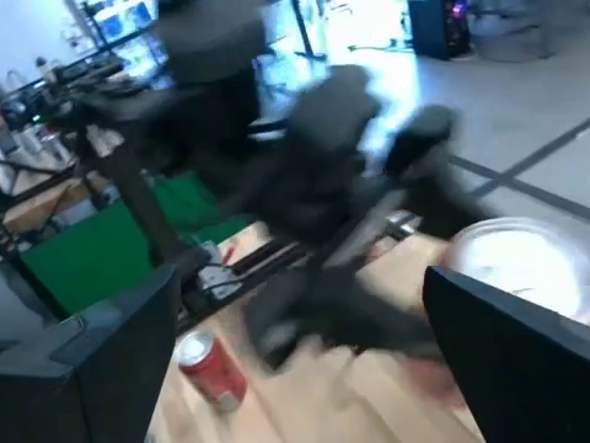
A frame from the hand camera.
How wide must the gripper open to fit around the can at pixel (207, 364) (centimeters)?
The can at pixel (207, 364): about 5.7 cm.
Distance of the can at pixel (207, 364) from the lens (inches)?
That's 20.7 in.
